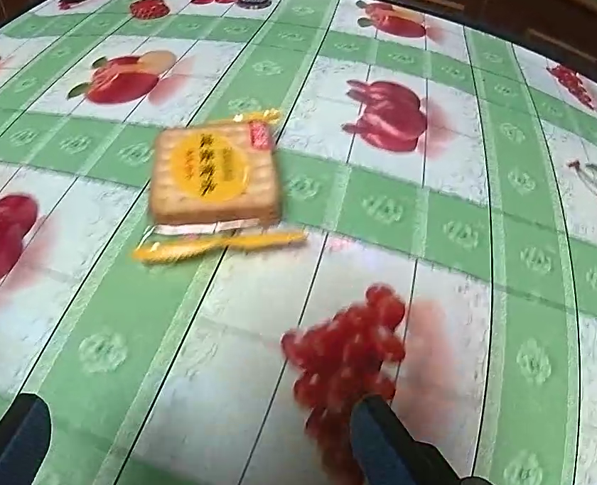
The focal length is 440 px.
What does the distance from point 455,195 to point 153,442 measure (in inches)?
8.33

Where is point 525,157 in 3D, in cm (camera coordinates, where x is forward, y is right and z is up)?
(29.0, 17.1, 6.4)

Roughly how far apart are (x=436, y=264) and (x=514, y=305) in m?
0.049

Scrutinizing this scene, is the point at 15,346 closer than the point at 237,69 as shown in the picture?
Yes

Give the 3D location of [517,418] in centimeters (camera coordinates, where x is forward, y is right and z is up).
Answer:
(17.3, 10.5, -7.6)

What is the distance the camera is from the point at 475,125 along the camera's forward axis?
0.305 m

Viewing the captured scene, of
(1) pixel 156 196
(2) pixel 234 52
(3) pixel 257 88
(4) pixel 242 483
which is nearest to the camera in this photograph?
(4) pixel 242 483

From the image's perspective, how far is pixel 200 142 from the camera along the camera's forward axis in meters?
0.233

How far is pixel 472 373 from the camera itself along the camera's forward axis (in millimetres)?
185

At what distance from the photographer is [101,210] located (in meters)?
0.223

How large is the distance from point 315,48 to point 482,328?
26.6cm

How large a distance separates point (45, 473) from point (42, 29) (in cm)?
45.0

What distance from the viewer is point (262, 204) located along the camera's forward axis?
8.24 inches

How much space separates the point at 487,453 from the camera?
0.162 m

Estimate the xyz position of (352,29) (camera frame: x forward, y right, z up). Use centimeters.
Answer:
(38.5, 6.1, 20.3)

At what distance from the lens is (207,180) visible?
215 millimetres

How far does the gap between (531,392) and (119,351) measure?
0.194 metres

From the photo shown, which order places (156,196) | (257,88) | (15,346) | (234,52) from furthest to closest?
(234,52) → (257,88) → (156,196) → (15,346)

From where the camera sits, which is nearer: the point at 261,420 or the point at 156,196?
the point at 261,420

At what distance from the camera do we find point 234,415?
163mm

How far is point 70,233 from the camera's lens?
8.33 inches

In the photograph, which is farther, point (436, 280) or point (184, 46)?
point (184, 46)

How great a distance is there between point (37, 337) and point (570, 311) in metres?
0.279
